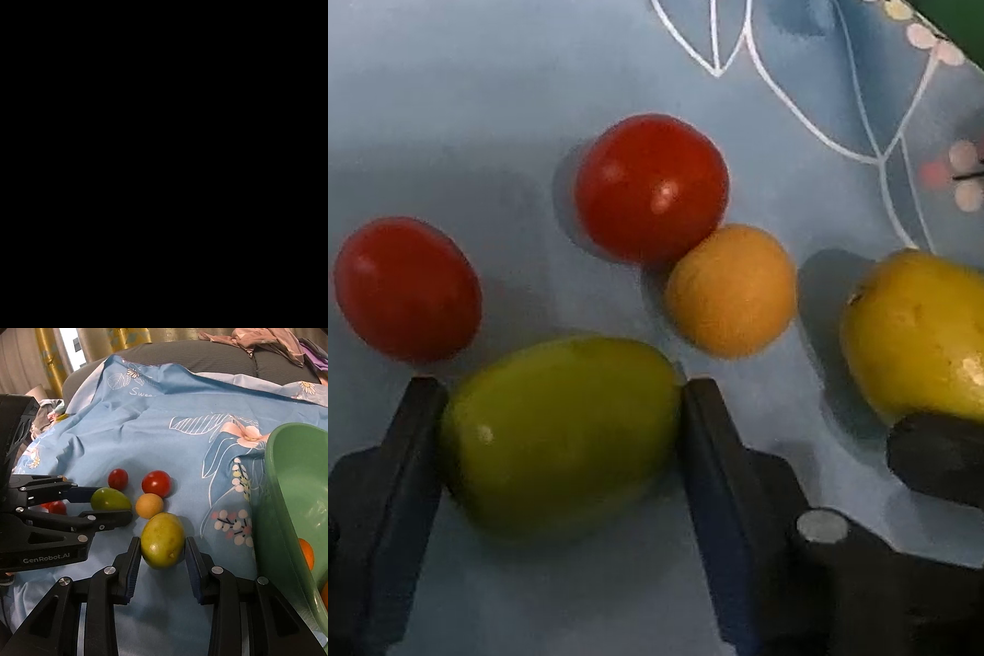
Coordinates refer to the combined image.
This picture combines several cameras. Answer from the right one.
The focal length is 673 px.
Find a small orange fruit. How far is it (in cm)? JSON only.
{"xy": [729, 286], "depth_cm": 12.3}
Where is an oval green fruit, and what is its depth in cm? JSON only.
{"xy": [557, 434], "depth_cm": 9.8}
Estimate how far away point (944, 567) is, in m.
0.070
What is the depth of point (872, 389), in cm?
11.5
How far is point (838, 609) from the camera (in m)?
0.061
